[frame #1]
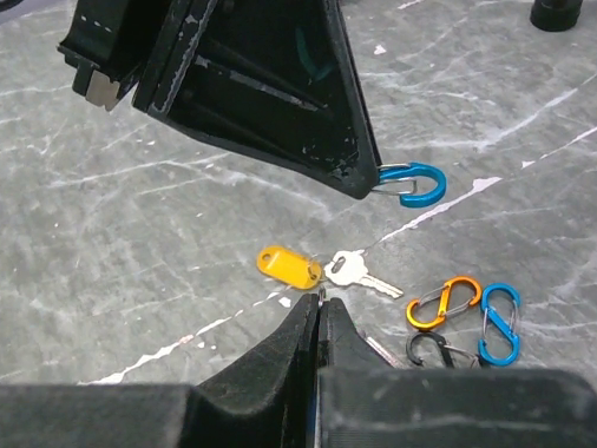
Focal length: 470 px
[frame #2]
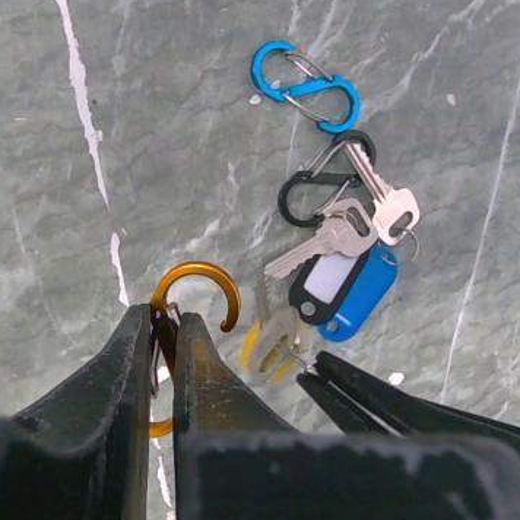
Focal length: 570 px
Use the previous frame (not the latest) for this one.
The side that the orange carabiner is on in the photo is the right.
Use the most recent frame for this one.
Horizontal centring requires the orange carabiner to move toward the right.
